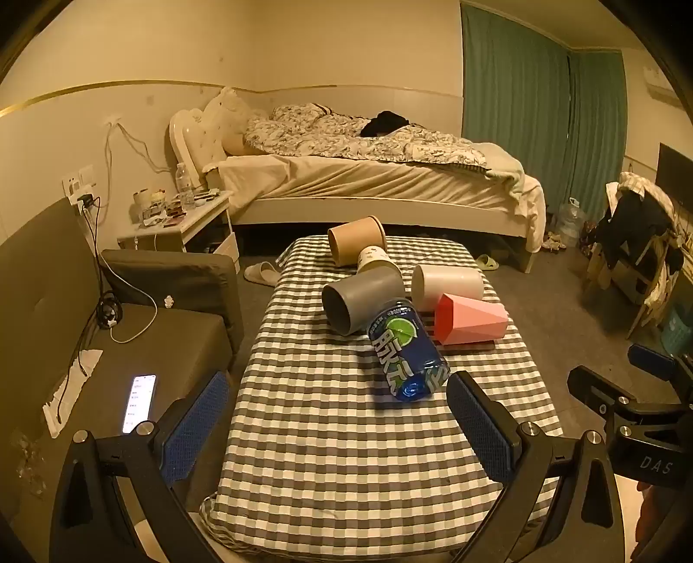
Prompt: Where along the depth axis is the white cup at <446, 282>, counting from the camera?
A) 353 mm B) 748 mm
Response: A

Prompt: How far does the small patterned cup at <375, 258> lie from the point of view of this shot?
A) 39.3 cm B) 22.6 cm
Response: A

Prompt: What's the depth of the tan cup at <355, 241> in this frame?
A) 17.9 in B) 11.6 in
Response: A

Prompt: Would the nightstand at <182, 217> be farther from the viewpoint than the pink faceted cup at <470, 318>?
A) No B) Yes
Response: B

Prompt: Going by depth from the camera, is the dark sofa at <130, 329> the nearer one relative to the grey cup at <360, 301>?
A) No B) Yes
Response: A

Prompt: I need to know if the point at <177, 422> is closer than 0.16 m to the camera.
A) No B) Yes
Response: B

